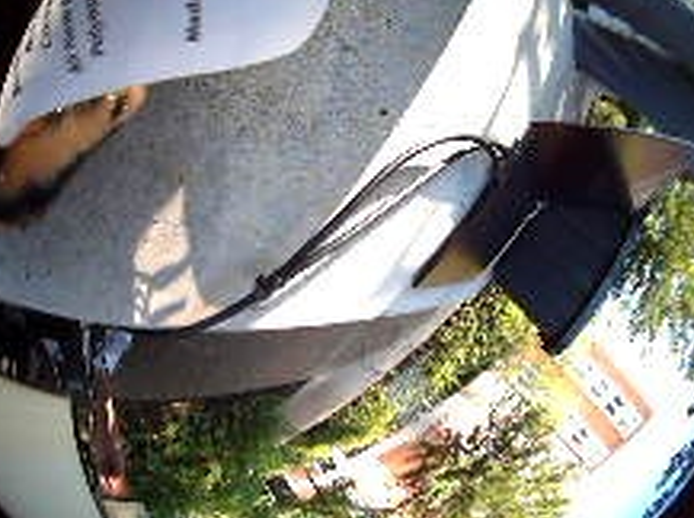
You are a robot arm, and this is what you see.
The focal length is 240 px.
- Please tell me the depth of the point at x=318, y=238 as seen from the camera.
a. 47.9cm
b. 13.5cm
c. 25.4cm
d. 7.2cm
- b
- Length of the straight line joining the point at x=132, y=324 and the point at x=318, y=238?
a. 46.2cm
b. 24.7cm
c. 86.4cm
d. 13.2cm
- d
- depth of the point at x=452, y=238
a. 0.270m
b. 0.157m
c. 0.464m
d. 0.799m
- a
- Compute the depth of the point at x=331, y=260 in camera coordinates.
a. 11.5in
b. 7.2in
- b
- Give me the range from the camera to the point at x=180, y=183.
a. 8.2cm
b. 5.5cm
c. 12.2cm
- a
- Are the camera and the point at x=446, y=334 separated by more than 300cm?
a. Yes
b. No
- a
